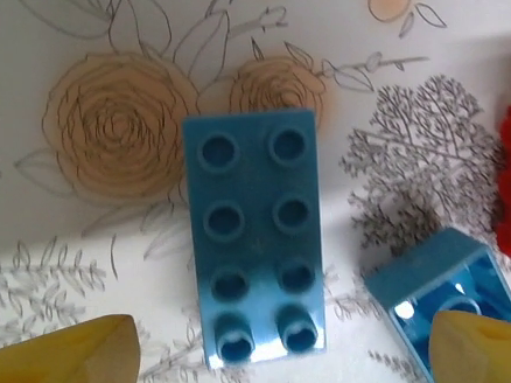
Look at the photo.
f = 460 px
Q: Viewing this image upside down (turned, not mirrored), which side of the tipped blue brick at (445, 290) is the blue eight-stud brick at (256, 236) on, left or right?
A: Right
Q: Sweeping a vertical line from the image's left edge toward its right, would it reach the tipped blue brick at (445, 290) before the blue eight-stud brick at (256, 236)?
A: No
